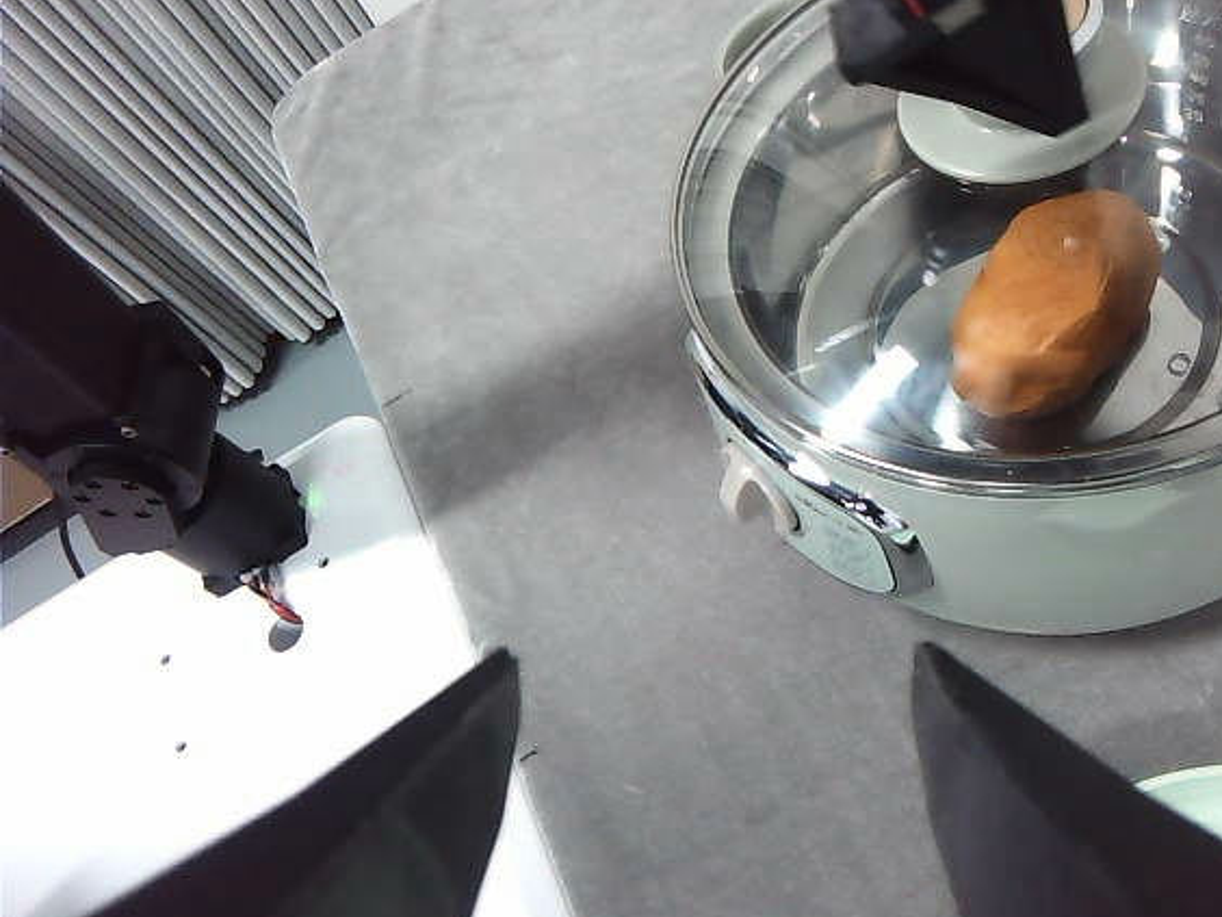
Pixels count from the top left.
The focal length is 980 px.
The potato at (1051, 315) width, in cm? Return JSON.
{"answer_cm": 5.9}
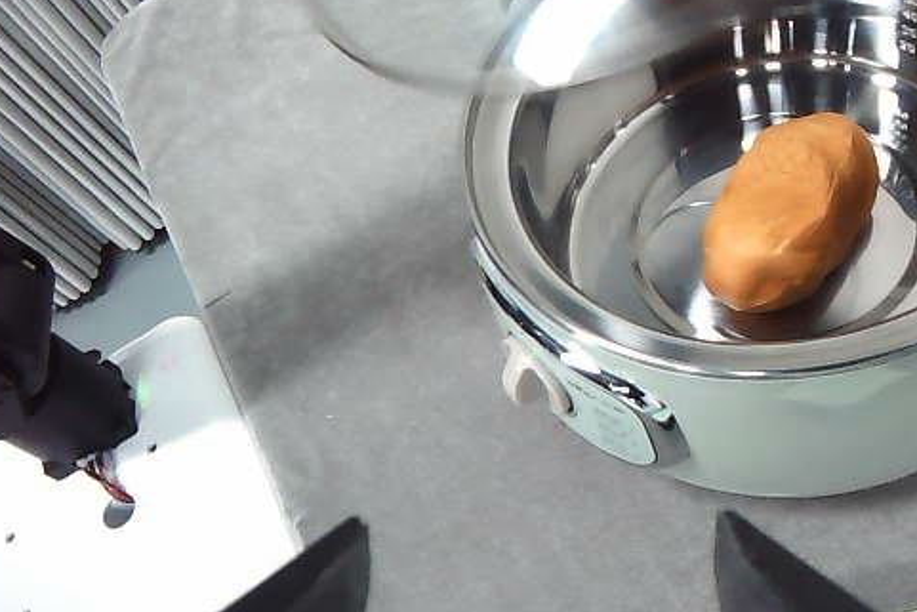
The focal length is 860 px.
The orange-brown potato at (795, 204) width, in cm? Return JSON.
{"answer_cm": 5.6}
